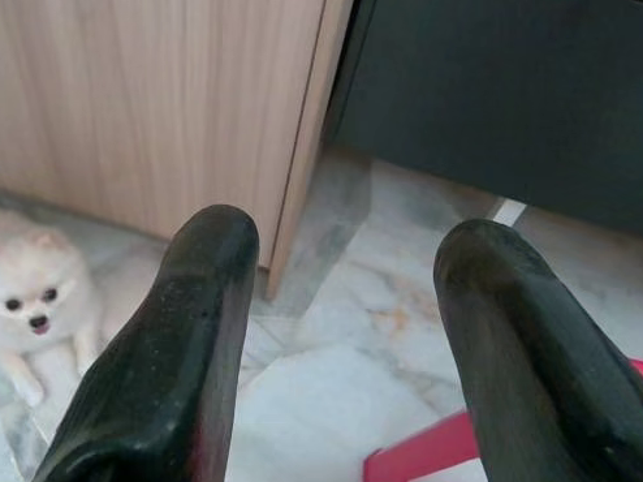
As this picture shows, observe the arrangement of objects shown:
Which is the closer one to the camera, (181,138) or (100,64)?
(100,64)

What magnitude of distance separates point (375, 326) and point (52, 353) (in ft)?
1.613

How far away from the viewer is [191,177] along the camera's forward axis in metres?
0.698

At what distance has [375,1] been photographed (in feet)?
2.075

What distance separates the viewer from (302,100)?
1.855 ft

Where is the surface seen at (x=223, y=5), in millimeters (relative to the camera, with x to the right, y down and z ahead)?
(-93, -224, 500)

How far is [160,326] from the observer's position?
0.212ft

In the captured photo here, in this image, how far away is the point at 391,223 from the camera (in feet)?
3.408

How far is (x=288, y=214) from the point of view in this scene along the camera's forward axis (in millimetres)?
713

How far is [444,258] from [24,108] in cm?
71.2

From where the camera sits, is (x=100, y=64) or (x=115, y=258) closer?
(x=100, y=64)

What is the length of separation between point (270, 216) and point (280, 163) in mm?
102

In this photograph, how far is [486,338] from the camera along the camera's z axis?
8.3cm

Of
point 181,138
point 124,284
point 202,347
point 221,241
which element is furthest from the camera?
point 124,284

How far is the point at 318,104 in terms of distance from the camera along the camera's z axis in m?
0.566

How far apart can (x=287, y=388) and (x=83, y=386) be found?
764 millimetres

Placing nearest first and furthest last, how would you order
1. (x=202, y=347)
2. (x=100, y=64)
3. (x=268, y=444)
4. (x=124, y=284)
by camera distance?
(x=202, y=347) → (x=100, y=64) → (x=268, y=444) → (x=124, y=284)

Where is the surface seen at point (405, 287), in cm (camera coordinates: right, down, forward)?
(14.9, 8.2, 95.5)

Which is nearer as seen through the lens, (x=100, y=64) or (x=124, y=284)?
(x=100, y=64)

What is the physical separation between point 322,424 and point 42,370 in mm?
399

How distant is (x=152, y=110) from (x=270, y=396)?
17.06 inches

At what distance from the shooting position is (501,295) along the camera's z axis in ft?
0.256

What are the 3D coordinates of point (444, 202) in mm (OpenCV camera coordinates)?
(253, -79, 1103)
